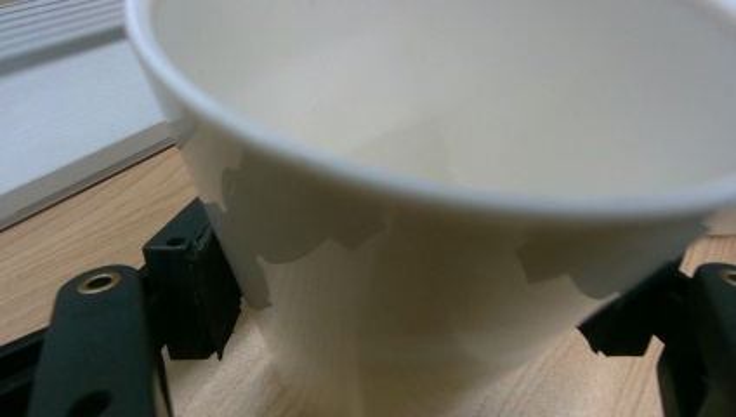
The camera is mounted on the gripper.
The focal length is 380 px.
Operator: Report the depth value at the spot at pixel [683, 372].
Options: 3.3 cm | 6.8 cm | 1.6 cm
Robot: 6.8 cm
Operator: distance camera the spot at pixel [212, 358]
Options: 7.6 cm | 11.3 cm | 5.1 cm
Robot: 11.3 cm
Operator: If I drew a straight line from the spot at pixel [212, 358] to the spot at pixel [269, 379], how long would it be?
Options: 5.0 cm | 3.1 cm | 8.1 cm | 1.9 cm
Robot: 1.9 cm
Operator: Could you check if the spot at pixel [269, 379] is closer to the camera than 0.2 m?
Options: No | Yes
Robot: Yes
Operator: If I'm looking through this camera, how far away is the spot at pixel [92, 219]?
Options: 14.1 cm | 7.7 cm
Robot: 14.1 cm
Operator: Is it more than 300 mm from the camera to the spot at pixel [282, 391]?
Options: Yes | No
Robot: No
